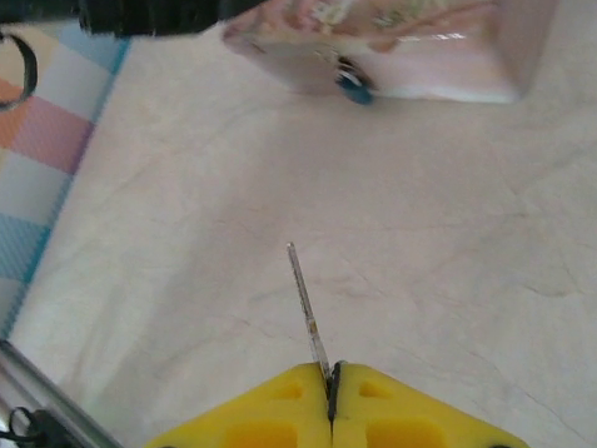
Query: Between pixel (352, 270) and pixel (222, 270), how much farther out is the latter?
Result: 91 mm
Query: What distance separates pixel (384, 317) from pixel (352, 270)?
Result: 46 mm
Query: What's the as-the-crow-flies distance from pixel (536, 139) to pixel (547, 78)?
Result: 45 mm
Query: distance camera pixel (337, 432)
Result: 68 mm
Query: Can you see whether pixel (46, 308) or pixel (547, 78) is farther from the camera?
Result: pixel (46, 308)
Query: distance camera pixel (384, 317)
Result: 342 mm
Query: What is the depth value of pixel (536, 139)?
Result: 311 mm
